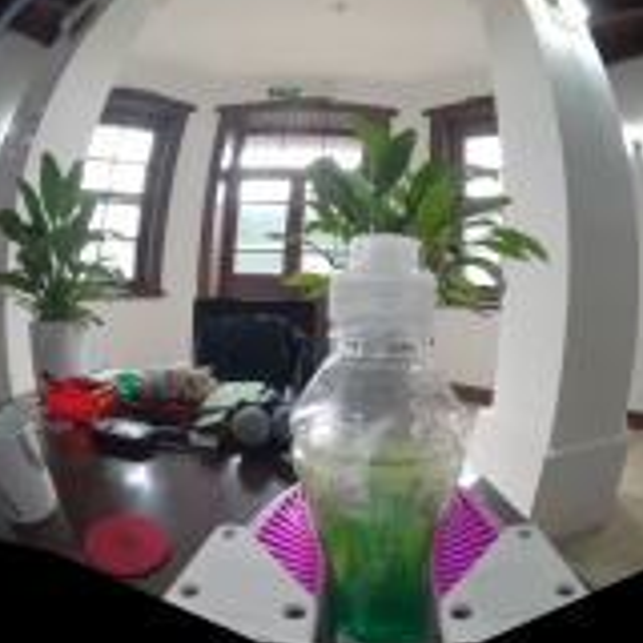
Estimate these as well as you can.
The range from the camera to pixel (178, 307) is 3.414 m.
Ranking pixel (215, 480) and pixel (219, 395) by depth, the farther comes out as pixel (219, 395).
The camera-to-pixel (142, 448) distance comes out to 0.423 m.
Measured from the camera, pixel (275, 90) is 3.180 m away.
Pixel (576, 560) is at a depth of 0.771 m.
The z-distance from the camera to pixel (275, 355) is 1.018 m.
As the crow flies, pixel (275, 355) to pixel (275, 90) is 3.408 m.
